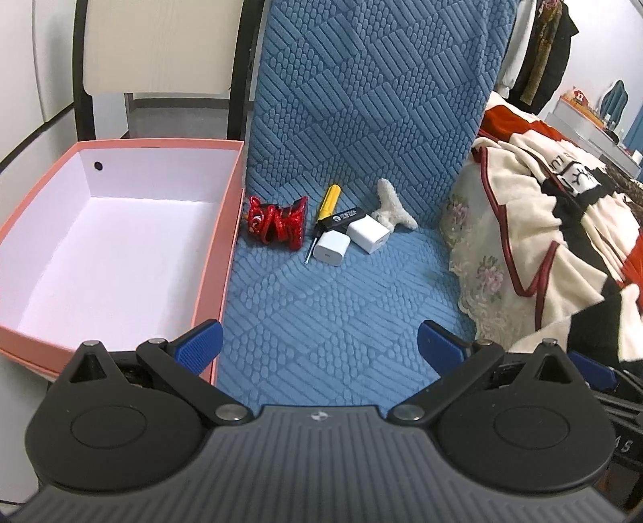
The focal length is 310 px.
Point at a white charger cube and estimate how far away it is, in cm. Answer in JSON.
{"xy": [367, 231], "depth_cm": 47.4}
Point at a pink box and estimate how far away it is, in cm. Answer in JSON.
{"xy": [117, 251], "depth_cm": 38.6}
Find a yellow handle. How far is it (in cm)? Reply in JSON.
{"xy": [326, 209], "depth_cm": 49.1}
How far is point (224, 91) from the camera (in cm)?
38.9
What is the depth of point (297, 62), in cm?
35.6
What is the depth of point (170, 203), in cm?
47.2
